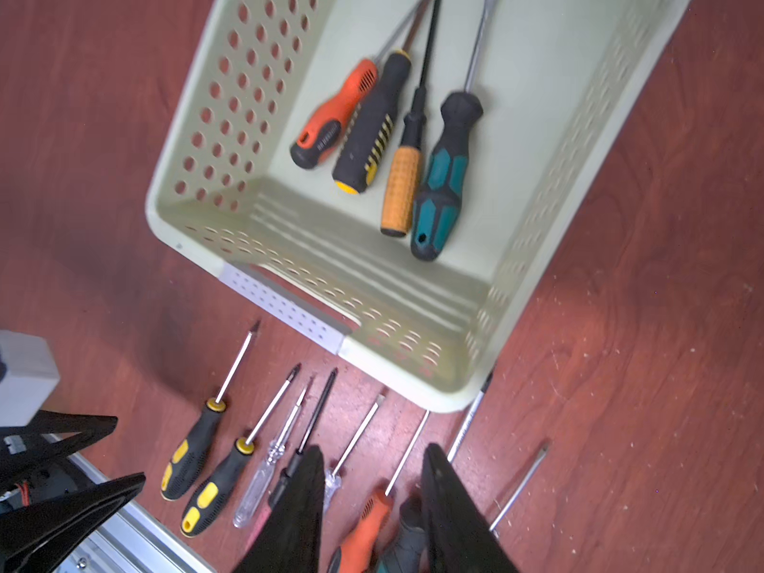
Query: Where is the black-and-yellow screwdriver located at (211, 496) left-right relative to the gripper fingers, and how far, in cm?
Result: Left 13.6 centimetres.
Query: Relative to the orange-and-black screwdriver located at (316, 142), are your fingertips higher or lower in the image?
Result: Lower.
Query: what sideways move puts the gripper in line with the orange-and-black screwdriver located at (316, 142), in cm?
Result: Left 4.7 centimetres.
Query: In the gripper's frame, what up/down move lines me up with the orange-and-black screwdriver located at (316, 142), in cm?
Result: Up 6.9 centimetres.
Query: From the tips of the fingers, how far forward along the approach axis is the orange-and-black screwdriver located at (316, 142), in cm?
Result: Approx. 18.4 centimetres.
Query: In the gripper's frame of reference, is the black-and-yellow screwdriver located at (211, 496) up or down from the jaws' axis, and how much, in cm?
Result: Down 16.9 centimetres.
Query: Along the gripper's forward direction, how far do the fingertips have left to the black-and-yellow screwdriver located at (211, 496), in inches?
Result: Approx. 3.8 inches.
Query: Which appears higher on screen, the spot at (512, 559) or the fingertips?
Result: The fingertips.
